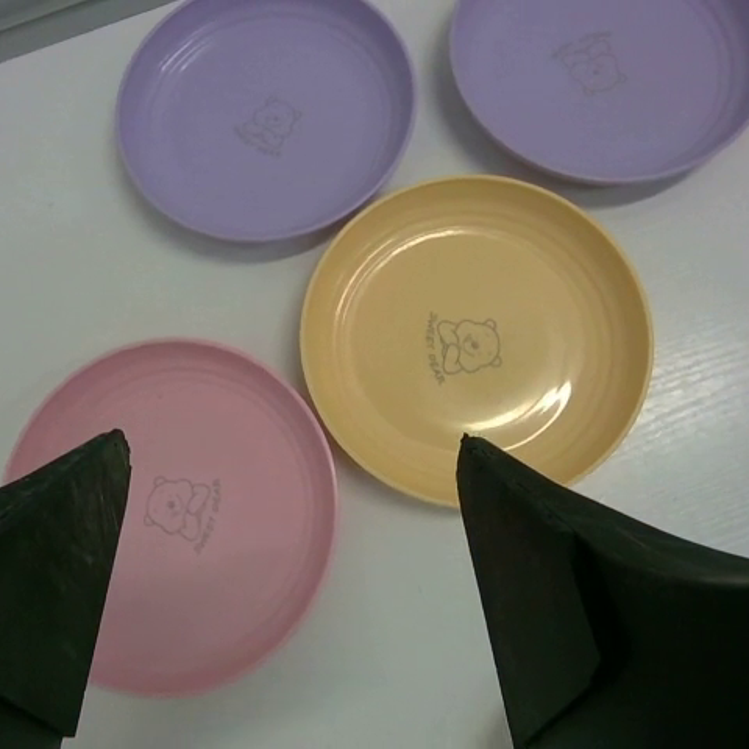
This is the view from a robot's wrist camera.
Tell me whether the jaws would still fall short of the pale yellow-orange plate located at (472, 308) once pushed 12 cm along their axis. yep
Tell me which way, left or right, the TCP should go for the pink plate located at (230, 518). left
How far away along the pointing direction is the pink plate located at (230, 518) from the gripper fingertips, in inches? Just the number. 3.4
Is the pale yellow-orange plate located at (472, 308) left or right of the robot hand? right
